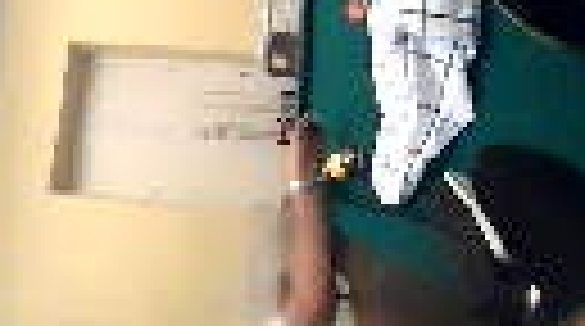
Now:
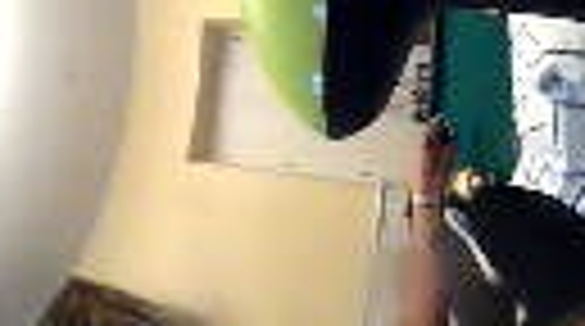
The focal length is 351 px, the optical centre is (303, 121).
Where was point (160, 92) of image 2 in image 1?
[20, 115]
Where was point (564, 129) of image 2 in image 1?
[413, 75]
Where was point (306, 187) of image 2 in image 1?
[174, 213]
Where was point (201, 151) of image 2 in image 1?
[63, 181]
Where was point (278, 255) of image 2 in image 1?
[151, 285]
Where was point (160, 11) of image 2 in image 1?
[26, 27]
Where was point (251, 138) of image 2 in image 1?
[113, 166]
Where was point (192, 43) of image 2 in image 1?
[56, 63]
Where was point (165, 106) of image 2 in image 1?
[25, 130]
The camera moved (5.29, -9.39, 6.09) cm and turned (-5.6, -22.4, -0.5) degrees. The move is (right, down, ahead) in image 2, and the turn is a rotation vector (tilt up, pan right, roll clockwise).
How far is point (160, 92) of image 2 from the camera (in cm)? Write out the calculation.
In image 1: (20, 115)
Lens distortion: too large to triangulate
Depth by eye ~ 367.8 cm
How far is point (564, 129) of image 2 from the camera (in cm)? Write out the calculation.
In image 1: (413, 75)
Lens distortion: too large to triangulate
Depth by eye ~ 23.2 cm
